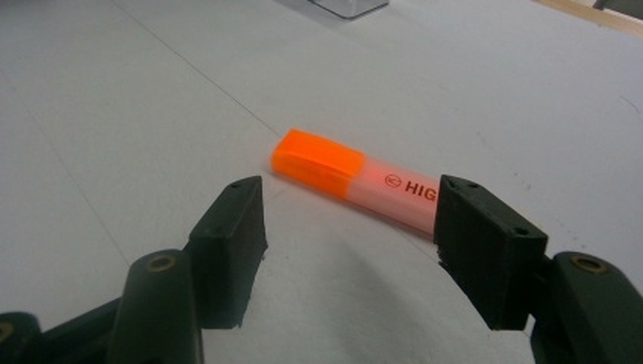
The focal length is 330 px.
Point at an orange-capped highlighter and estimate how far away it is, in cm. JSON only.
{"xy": [393, 191], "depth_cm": 14.3}
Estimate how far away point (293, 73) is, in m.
0.22
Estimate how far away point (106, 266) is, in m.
0.13
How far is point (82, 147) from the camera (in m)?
0.17
